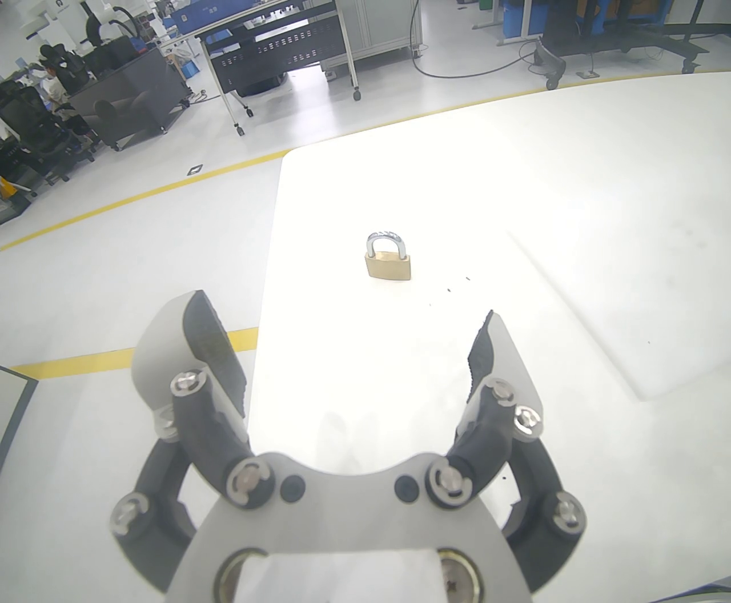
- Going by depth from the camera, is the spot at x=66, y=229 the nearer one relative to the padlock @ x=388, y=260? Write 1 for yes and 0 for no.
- 0
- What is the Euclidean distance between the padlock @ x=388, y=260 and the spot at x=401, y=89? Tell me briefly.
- About 240.1cm.
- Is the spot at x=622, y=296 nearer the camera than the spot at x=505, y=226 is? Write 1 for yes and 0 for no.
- 1
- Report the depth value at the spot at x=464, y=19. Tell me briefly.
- 281.3cm or so.
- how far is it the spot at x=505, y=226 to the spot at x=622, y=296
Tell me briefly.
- Close to 12.4cm.
